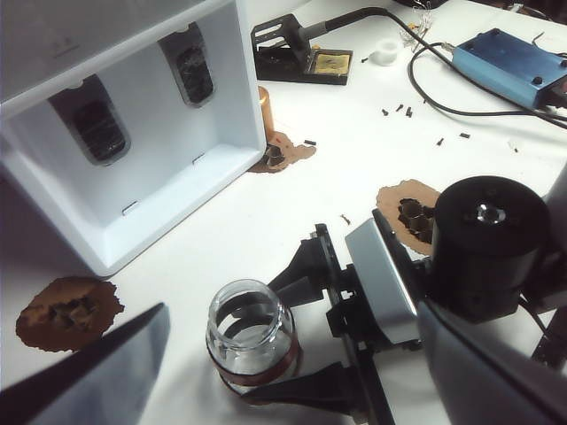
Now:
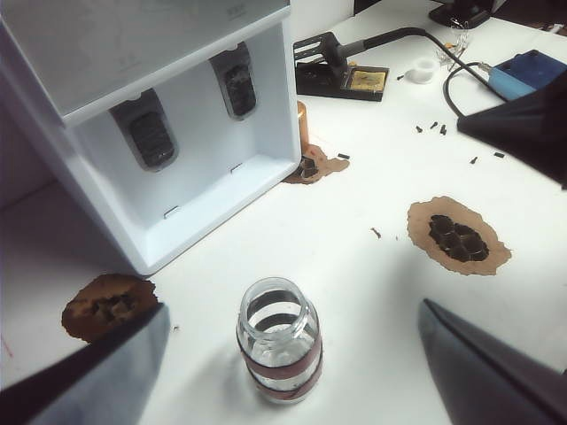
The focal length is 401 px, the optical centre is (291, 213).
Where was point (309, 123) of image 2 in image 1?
[273, 109]
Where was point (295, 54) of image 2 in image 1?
[255, 37]
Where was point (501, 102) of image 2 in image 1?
[466, 82]
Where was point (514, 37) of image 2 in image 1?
[476, 16]
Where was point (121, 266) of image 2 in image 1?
[77, 267]
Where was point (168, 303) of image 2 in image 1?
[131, 304]
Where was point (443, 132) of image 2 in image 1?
[409, 114]
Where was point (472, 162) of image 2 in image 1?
[438, 143]
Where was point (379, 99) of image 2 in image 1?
[344, 83]
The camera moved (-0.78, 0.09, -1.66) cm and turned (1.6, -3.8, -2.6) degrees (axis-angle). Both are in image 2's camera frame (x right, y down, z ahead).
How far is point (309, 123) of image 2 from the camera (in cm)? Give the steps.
Same point in image 1: (273, 109)
Lens distortion: small
With the camera's turn undone = (273, 109) rotated by (-1.6, 3.8, 2.6) degrees = (304, 121)
Parallax in x = 304 - 309 = -5 px, too small to triangulate
Estimated depth ≈ 61.5 cm
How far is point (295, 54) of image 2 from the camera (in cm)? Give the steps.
Same point in image 1: (255, 37)
Lens distortion: small
With the camera's turn undone = (255, 37) rotated by (-1.6, 3.8, 2.6) degrees = (290, 50)
Parallax in x = 290 - 295 = -5 px, too small to triangulate
Estimated depth ≈ 65.6 cm
